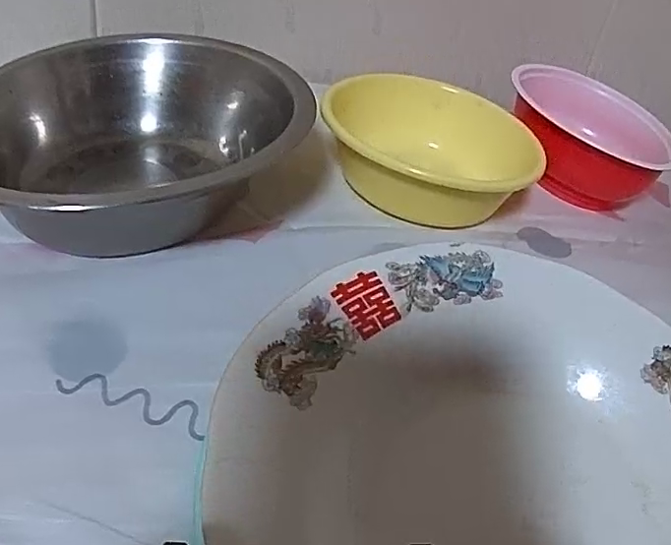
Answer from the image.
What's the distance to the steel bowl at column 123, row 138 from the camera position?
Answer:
It's roughly 31.6 centimetres from the lens.
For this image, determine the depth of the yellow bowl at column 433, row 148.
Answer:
The camera is 35.2 centimetres from the yellow bowl at column 433, row 148.
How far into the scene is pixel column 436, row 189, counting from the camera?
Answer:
The camera is 27.4 centimetres from pixel column 436, row 189.
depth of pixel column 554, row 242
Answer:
Depth: 31.1 centimetres.
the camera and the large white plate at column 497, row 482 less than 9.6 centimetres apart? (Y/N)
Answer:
N
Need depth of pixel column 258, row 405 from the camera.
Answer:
Close to 16.3 centimetres.
